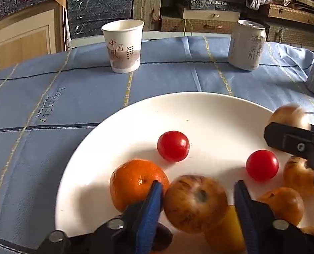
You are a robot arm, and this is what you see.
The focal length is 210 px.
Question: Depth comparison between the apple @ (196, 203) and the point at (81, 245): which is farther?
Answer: the apple @ (196, 203)

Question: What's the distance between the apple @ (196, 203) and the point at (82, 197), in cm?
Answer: 10.4cm

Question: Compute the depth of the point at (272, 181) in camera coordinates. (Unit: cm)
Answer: 17.2cm

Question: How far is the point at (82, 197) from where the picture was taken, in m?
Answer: 0.160m

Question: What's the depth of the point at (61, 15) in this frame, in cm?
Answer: 91.6cm

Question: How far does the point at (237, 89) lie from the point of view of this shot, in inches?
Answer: 12.0in

